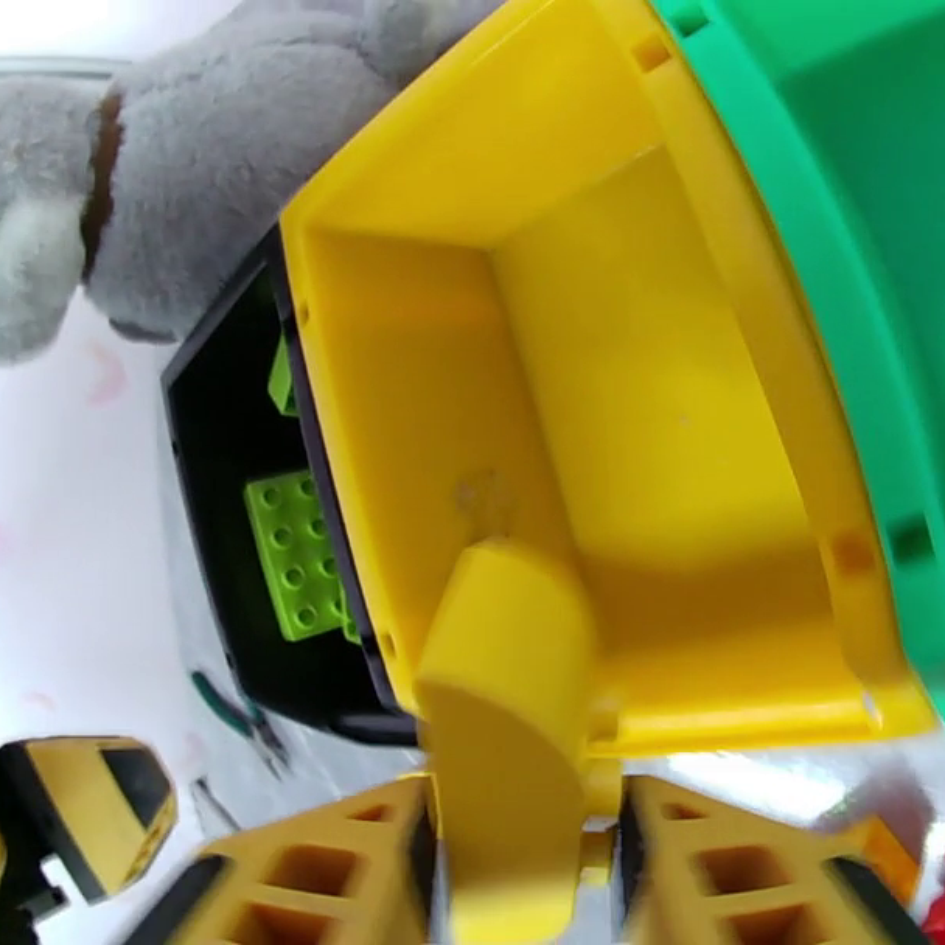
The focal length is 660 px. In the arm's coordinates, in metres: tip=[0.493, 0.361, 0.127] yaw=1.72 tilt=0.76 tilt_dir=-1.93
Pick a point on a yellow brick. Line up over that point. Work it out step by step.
Yellow brick: at (505, 698)
Where the gripper would land: (538, 802)
Error right in the image ≈ 0.007 m (measured in the arm's xy plane; from this camera angle, the point appears left of the landing spot)
Error up in the image ≈ 0.026 m
Image right, in the arm's axes = (cos(yaw), sin(yaw)) = (cos(1.72), sin(1.72)) = (-0.149, 0.989)
Image up, in the arm's axes = (-sin(yaw), cos(yaw)) = (-0.989, -0.149)
Move = error right · image right + error up · image up = 0.007 · (-0.149, 0.989) + 0.026 · (-0.989, -0.149) = (-0.027, 0.003) m
Target = tip + move = (0.493, 0.361) + (-0.027, 0.003) = (0.466, 0.364) m
Distance to move = √((-0.027)² + 0.003²) = 0.027 m
Lined up before the move (within 0.02 m)? 0.027 ≥ 0.02, so no
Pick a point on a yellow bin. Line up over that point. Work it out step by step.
Yellow bin: at (659, 435)
Where the gripper would land: (538, 802)
Error right in the image ≈ -0.039 m (measured in the arm's xy plane; from this camera angle, the point appears right of the landing spot)
Error up in the image ≈ 0.046 m
Image right, in the arm's axes = (cos(yaw), sin(yaw)) = (cos(1.72), sin(1.72)) = (-0.149, 0.989)
Image up, in the arm's axes = (-sin(yaw), cos(yaw)) = (-0.989, -0.149)
Move = error right · image right + error up · image up = -0.039 · (-0.149, 0.989) + 0.046 · (-0.989, -0.149) = (-0.040, -0.045) m
Target = tip + move = (0.493, 0.361) + (-0.040, -0.045) = (0.453, 0.316) m
Distance to move = √((-0.040)² + (-0.045)²) = 0.060 m
Lined up before the move (within 0.02 m)? 0.060 ≥ 0.02, so no
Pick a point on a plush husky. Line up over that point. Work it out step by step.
Plush husky: at (195, 171)
Where the gripper would land: (538, 802)
Error right in the image ≈ -0.159 m
Error up in the image ≈ 0.139 m
Image right, in the arm's axes = (cos(yaw), sin(yaw)) = (cos(1.72), sin(1.72)) = (-0.149, 0.989)
Image up, in the arm's axes = (-sin(yaw), cos(yaw)) = (-0.989, -0.149)
Move = error right · image right + error up · image up = -0.159 · (-0.149, 0.989) + 0.139 · (-0.989, -0.149) = (-0.114, -0.178) m
Target = tip + move = (0.493, 0.361) + (-0.114, -0.178) = (0.379, 0.183) m
Distance to move = √((-0.114)² + (-0.178)²) = 0.211 m
Lined up before the move (within 0.02 m)? 0.211 ≥ 0.02, so no
